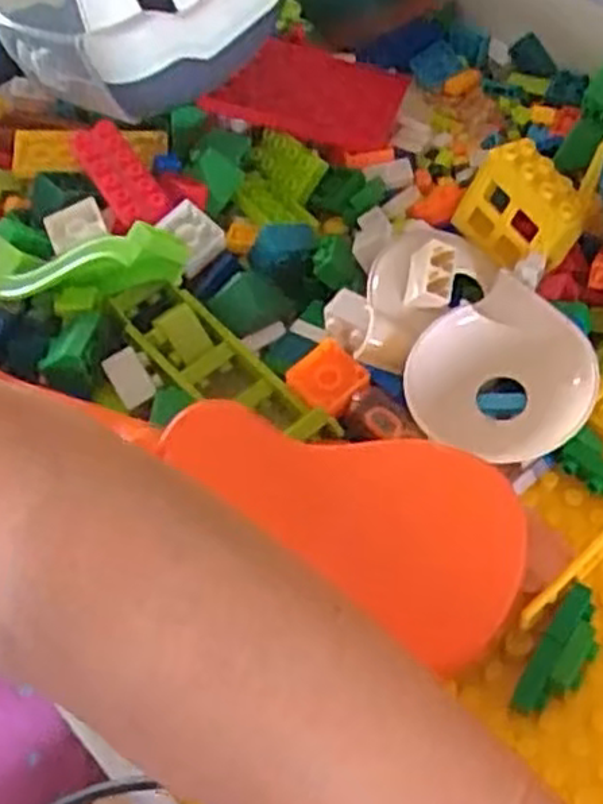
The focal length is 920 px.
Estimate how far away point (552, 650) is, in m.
0.402
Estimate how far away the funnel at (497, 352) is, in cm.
46.7
